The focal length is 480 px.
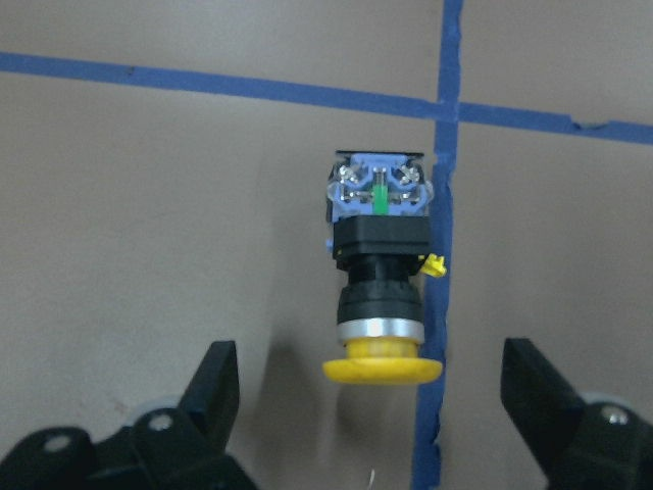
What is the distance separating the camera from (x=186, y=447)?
0.307 feet

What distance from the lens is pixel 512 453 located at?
16.7 cm

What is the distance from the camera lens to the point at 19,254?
0.184 metres

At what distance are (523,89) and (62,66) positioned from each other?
203 millimetres

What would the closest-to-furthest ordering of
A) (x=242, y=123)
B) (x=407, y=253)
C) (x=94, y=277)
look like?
(x=407, y=253)
(x=94, y=277)
(x=242, y=123)

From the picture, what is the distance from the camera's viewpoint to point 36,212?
7.43 inches

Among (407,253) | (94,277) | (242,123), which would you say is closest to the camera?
(407,253)

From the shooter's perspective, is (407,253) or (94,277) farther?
(94,277)

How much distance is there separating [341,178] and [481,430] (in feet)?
0.336

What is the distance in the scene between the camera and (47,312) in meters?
0.178

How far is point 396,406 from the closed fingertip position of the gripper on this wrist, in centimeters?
2.6

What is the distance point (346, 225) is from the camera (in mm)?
163

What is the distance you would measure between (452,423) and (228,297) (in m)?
0.094

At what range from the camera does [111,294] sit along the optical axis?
7.10 inches

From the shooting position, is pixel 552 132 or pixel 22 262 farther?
pixel 552 132

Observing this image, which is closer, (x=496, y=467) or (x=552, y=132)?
(x=496, y=467)

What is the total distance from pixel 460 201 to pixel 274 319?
8.8cm

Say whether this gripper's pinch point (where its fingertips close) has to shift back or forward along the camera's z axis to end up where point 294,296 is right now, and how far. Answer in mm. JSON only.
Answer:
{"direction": "forward", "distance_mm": 23}

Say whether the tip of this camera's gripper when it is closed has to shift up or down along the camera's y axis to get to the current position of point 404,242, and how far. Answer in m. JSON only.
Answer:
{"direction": "up", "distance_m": 0.039}

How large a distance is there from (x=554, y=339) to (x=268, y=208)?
0.396ft

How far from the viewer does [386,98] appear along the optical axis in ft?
0.681

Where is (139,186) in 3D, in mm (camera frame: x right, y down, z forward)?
(-79, -23, 193)

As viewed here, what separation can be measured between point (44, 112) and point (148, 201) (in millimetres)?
63

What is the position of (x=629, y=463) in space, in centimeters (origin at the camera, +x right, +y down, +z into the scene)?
(5.3, 4.0, 8.6)

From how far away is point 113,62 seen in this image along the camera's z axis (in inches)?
8.23

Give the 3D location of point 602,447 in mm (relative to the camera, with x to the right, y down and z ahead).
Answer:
(52, 39, 91)

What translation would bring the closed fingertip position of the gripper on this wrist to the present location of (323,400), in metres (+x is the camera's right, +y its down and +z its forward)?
(-0.015, 0.018, 0.012)
